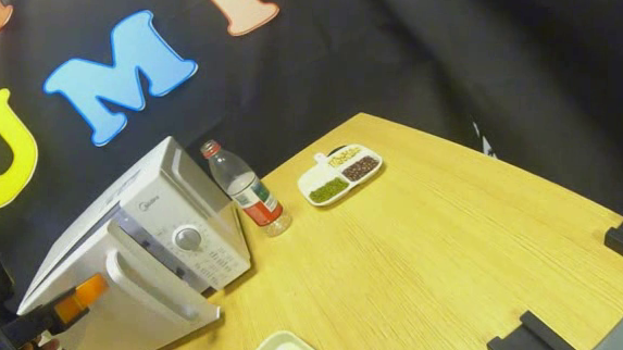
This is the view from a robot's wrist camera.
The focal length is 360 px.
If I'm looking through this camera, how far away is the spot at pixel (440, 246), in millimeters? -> 380 mm
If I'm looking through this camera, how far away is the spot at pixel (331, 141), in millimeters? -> 807 mm
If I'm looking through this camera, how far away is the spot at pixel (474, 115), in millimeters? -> 788 mm
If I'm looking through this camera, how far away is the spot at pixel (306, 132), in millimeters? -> 930 mm
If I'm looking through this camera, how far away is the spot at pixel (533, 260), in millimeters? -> 293 mm
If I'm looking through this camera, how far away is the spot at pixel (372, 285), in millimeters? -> 387 mm
